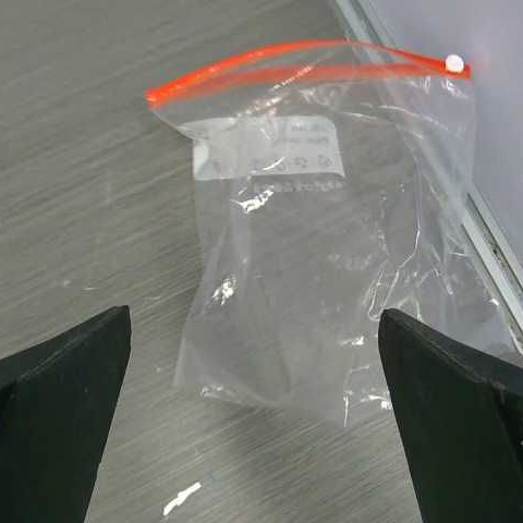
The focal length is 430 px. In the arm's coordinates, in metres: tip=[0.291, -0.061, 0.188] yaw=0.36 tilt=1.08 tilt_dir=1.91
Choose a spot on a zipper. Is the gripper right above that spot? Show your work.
Zipper: pixel (213, 78)
Going straight down, the gripper lands at: (247, 337)
Gap right in the image: about -0.027 m
Gap up in the image: about 0.179 m
Image right, in the arm's axes = (cos(yaw), sin(yaw)) = (cos(0.36), sin(0.36)) = (0.936, 0.352)
Image up, in the arm's axes = (-sin(yaw), cos(yaw)) = (-0.352, 0.936)
Move = gap right * image right + gap up * image up = -0.027 * (0.936, 0.352) + 0.179 * (-0.352, 0.936) = (-0.088, 0.158) m
Goal = tip + move = (0.291, -0.061) + (-0.088, 0.158) = (0.203, 0.097) m
Distance to move = sqrt((-0.088)^2 + 0.158^2) = 0.181 m
Lined up (within 0.02 m)? 0.181 >= 0.02, so no
